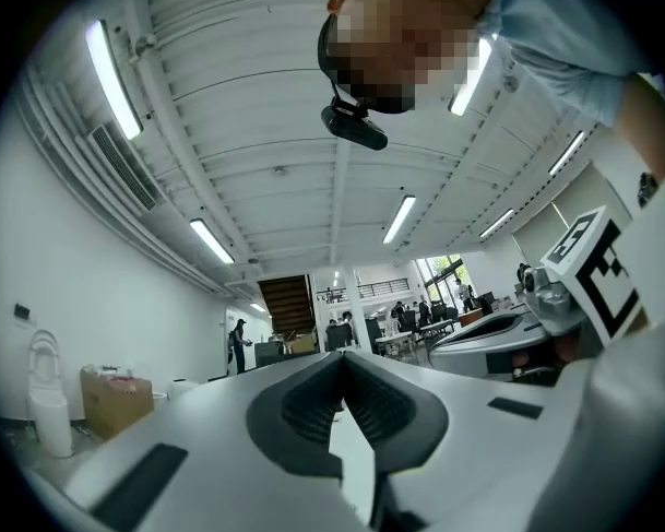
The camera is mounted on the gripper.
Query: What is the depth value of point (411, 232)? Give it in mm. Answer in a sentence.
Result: Relative to the camera, point (411, 232) sits at a depth of 3534 mm.
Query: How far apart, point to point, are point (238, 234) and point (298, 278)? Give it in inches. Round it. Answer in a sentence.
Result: The actual distance between point (238, 234) and point (298, 278) is close to 83 in.
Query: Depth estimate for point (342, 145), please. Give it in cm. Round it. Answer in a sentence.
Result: The distance from the camera to point (342, 145) is 155 cm.
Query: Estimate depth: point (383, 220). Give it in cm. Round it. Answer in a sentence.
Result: Looking through the camera, point (383, 220) is about 303 cm away.
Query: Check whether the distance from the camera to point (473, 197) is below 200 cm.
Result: no
